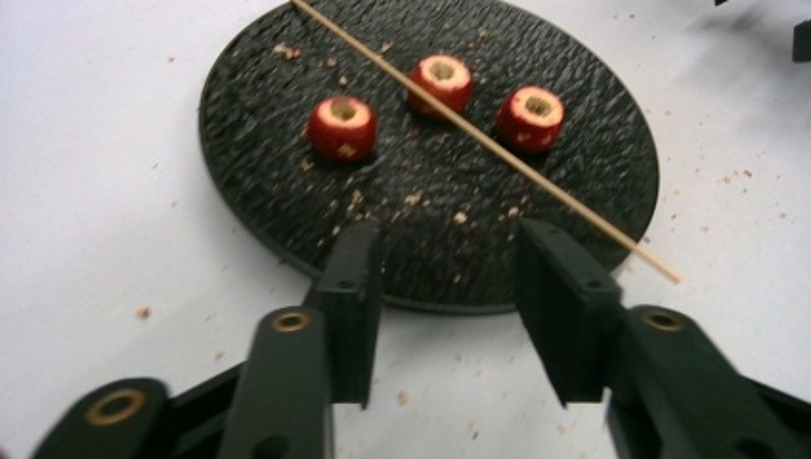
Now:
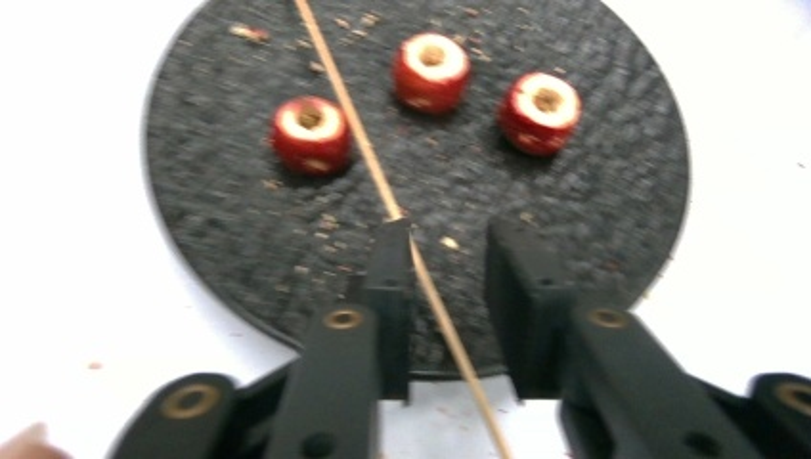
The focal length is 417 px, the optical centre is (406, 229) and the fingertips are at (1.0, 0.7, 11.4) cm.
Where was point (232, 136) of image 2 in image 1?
[273, 128]
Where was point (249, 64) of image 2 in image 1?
[287, 75]
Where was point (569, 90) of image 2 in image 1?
[555, 100]
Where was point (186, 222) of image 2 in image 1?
[239, 189]
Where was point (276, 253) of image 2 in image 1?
[312, 217]
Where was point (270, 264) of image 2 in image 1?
[306, 226]
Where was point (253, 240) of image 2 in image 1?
[292, 207]
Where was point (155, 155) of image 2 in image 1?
[209, 137]
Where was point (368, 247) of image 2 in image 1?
[391, 219]
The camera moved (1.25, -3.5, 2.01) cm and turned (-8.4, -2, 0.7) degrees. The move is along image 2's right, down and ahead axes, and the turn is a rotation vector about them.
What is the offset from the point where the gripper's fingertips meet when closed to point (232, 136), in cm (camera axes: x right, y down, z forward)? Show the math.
Match in image 1: (273, 128)
Lens distortion: small
Without the rotation = (273, 128) rotated by (8.4, 2, -0.7) degrees = (281, 64)
Parallax in y = 64 - 136 = -72 px
Pixels from centre = 64 - 229 = -165 px
Depth = (focal length * move down - pixels from centre * move ahead) / parallax = (417 * (-3.5) - (-165) * 2.01) / (-72) = (-1459.5 - (-331.65)) / (-72) = -1127.85 / (-72) = 15.7 cm
Right of the camera = (x - centre x) * depth / focal length = (232 - 406) * 15.7 / 417 = -6.6 cm
Down from the camera = (y - centre y) * depth / focal length = (136 - 229) * 15.7 / 417 = -3.5 cm
Offset = (right, down, depth) - fingertips = (-6.6, -3.5, 15.7) - (1.0, 0.7, 11.4) = (-7.6, -4.2, 4.3) cm
Between the fingers? no
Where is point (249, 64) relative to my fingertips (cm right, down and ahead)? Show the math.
Match in image 1: (287, 75)
Lens distortion: small
Without the rotation = (287, 75) rotated by (8.4, 2, -0.7) degrees = (293, 4)
Parallax in y = 4 - 64 = -60 px
Pixels from centre = 4 - 229 = -225 px
Depth = (focal length * move down - pixels from centre * move ahead) / parallax = (417 * (-3.5) - (-225) * 2.01) / (-60) = (-1459.5 - (-452.25)) / (-60) = -1007.25 / (-60) = 16.8 cm
Right of the camera = (x - centre x) * depth / focal length = (249 - 406) * 16.8 / 417 = -6.3 cm
Down from the camera = (y - centre y) * depth / focal length = (64 - 229) * 16.8 / 417 = -6.6 cm
Offset = (right, down, depth) - fingertips = (-6.3, -6.6, 16.8) - (1.0, 0.7, 11.4) = (-7.3, -7.3, 5.4) cm
Between the fingers? no
